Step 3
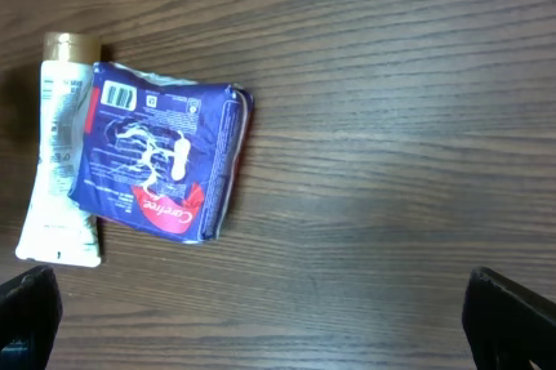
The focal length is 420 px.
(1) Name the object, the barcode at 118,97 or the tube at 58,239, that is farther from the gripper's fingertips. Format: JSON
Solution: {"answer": "tube"}
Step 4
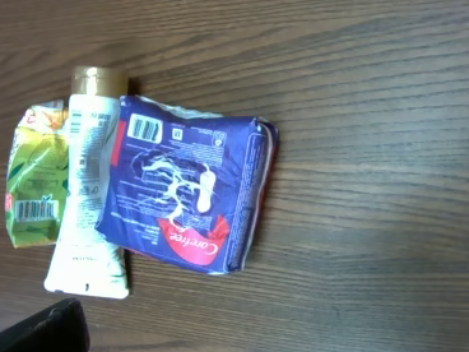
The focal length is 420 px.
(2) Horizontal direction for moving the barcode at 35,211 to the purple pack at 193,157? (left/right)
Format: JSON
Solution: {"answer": "right"}
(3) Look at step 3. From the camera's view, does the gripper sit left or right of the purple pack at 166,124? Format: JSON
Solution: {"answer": "right"}
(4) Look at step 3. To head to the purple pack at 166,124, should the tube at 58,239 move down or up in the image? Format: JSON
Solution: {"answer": "up"}
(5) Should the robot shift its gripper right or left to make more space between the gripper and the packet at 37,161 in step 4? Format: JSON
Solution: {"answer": "right"}
